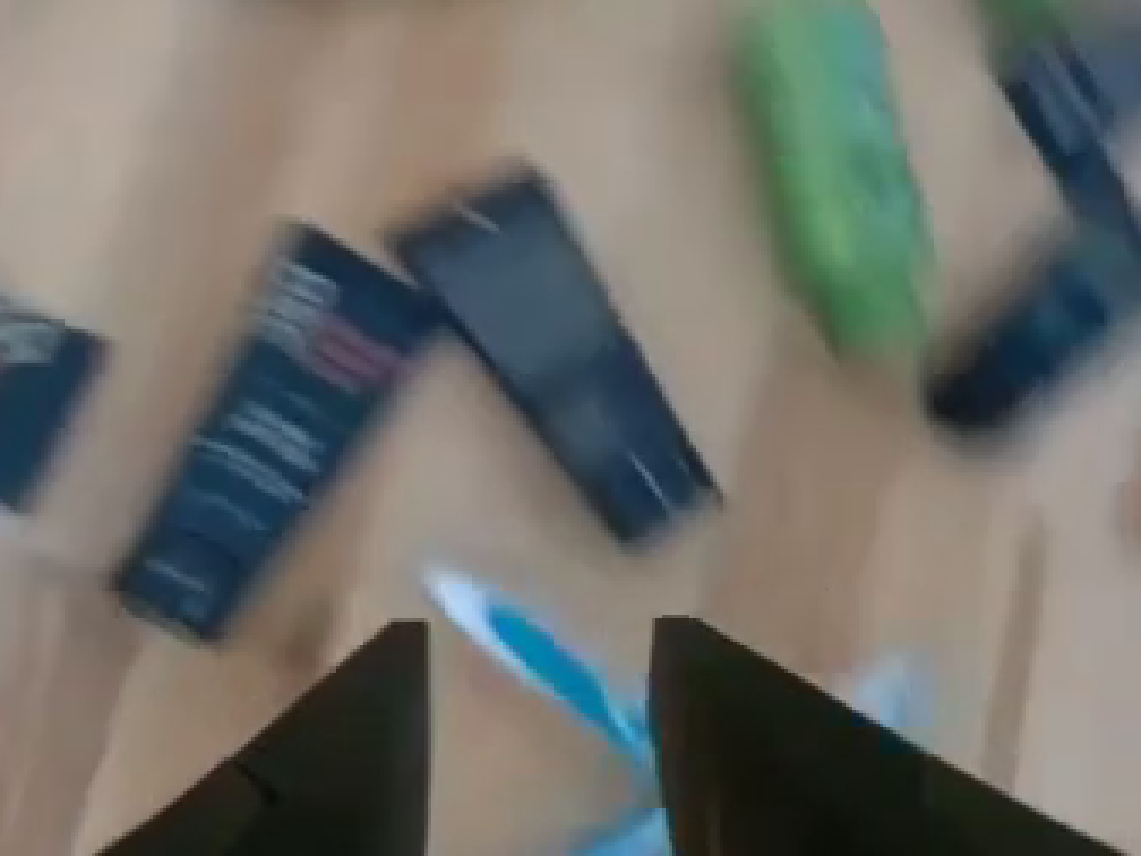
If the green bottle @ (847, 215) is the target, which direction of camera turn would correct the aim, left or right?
right

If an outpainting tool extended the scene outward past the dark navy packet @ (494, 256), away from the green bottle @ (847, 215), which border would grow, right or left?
left

